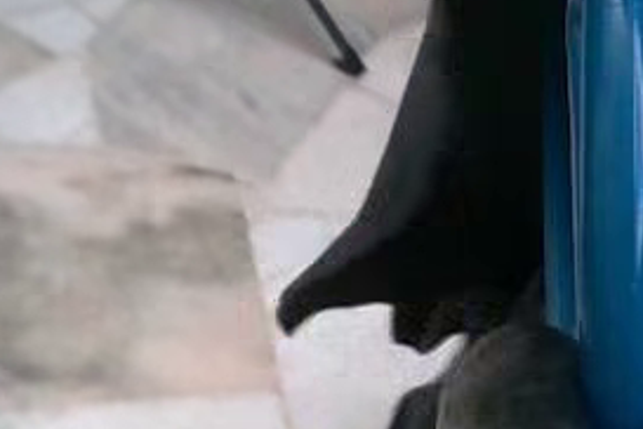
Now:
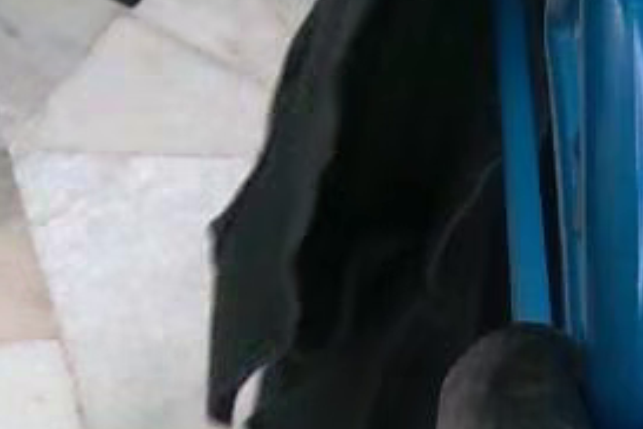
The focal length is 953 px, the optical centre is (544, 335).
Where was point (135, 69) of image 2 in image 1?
[358, 135]
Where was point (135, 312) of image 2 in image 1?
[349, 368]
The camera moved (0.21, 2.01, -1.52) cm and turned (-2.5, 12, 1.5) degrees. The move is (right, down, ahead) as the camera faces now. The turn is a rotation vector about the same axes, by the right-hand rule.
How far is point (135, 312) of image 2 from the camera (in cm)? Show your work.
Match in image 1: (349, 368)
Lens distortion: small
With the camera's turn undone = (349, 368) rotated by (2.5, -12, -1.5) degrees = (129, 335)
Parallax in y = 335 - 312 = 23 px
Pixels from centre = 335 - 335 = 0 px
Depth = (focal length × move down - pixels from centre × move ahead) / parallax = (953 × 2.01 - 0 × (-1.52)) / 23 = (1915.53 - 0) / 23 = 1915.53 / 23 = 83.3 cm
